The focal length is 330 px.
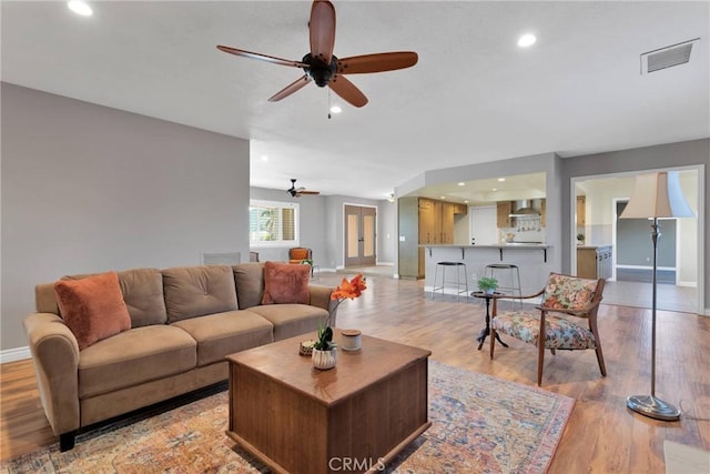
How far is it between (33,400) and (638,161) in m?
7.86

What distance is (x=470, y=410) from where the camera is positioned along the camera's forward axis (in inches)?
88.0

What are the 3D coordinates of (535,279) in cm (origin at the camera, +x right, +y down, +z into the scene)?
(311, 73, 573)

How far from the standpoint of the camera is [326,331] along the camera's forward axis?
175 cm

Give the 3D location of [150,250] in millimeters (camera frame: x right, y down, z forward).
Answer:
(-2494, 162, 4051)

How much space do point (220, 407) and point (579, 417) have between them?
2.38 m

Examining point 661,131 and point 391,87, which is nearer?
point 391,87

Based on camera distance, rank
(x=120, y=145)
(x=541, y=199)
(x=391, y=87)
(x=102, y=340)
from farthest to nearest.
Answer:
1. (x=541, y=199)
2. (x=120, y=145)
3. (x=391, y=87)
4. (x=102, y=340)

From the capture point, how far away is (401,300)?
19.9 feet

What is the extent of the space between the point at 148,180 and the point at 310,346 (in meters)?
3.34

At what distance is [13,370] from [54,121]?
2.40 meters

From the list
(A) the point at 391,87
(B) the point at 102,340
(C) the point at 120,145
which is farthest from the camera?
(C) the point at 120,145

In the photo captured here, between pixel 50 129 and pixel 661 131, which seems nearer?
pixel 50 129

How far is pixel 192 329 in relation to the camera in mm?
2498

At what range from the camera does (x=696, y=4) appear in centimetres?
202

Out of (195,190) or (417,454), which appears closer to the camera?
(417,454)

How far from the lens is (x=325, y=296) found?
3.38 metres

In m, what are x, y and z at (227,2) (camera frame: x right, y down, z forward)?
(-0.77, -1.42, 2.02)

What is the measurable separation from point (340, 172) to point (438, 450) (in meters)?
6.16

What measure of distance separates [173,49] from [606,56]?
332 centimetres

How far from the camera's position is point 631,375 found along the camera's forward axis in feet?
9.07

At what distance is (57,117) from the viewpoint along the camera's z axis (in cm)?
341

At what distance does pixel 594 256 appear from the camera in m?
7.15
